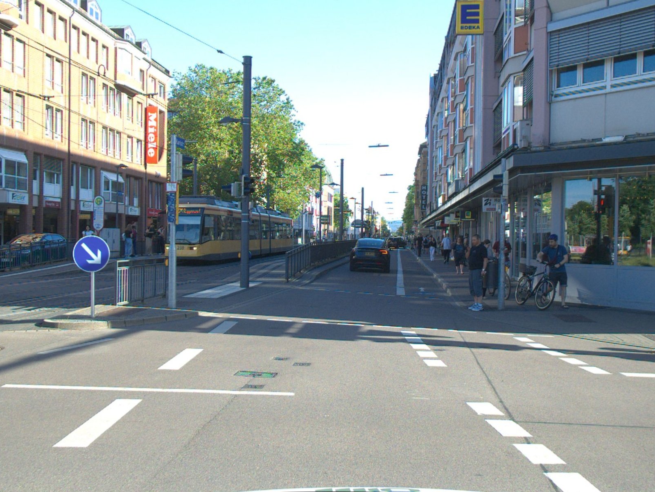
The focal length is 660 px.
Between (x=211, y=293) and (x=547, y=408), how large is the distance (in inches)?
466

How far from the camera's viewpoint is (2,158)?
1526 inches

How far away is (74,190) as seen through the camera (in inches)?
1923

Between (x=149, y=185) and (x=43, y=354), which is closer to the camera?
(x=43, y=354)

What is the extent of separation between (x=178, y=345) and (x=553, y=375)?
511 centimetres

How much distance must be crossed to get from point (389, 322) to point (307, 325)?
1.84 m

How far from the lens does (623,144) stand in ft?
48.8

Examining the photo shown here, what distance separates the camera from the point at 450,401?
6.57m

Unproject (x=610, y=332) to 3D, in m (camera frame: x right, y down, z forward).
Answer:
(5.19, 1.51, 12.08)

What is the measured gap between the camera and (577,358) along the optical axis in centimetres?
942

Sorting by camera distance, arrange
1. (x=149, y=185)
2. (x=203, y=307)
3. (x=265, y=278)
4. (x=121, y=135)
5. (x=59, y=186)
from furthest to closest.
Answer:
(x=149, y=185) > (x=121, y=135) > (x=59, y=186) > (x=265, y=278) > (x=203, y=307)

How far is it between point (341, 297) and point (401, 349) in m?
7.94

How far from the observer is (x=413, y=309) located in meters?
15.2

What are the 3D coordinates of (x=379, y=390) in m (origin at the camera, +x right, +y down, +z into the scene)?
(0.55, 1.44, 6.92)

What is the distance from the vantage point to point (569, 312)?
14.9 meters

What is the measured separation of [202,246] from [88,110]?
2314cm

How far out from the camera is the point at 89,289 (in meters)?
18.2

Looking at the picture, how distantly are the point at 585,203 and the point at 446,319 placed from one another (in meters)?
15.4

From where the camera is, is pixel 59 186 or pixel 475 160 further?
pixel 59 186

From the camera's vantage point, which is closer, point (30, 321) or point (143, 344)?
point (143, 344)

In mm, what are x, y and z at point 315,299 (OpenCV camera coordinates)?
(-302, 1279, 16453)

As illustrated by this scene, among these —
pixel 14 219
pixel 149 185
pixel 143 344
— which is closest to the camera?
pixel 143 344

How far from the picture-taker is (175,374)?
763cm
